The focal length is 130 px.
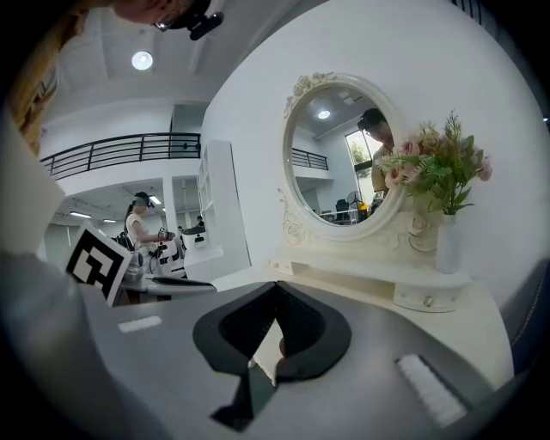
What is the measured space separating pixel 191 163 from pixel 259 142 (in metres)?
2.88

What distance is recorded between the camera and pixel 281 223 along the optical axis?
2.401 feet

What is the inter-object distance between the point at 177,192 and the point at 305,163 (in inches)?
161.05

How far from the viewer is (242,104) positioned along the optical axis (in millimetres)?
931

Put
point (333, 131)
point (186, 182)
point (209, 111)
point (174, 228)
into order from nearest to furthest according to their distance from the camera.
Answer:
point (333, 131), point (209, 111), point (174, 228), point (186, 182)

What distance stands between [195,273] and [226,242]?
1.251 ft

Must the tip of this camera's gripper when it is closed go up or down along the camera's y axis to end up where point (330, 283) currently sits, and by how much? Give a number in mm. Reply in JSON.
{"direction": "down", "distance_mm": 187}

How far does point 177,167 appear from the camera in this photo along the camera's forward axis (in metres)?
2.53

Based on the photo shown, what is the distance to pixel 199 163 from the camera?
2.84 meters

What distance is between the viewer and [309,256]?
51.7 centimetres

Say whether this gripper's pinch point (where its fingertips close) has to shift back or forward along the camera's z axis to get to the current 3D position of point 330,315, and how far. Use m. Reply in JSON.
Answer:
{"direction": "back", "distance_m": 0.050}

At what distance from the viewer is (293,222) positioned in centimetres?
63.2

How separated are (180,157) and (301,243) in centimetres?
372.7

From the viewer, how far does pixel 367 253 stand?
38.2 centimetres

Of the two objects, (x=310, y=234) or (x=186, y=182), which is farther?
(x=186, y=182)

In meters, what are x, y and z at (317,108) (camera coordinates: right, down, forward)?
(0.174, -0.470, 0.451)

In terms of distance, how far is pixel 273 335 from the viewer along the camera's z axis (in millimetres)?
249

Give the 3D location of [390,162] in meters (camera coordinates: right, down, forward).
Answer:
(0.250, -0.121, 0.220)

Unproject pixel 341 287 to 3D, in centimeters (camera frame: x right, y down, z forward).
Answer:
(21.8, 23.8, 38.2)

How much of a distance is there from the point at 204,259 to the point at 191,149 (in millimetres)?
3309

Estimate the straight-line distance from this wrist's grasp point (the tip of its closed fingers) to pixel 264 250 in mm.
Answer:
878

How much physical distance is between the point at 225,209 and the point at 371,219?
3.656 ft

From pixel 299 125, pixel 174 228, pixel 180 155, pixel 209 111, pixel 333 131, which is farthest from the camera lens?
pixel 180 155

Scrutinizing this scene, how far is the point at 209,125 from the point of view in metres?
2.02

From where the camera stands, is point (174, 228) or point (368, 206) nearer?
point (368, 206)

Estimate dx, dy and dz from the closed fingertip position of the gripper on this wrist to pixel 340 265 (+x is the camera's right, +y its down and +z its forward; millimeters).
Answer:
(210, 102, 269)

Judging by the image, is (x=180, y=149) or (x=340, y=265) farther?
(x=180, y=149)
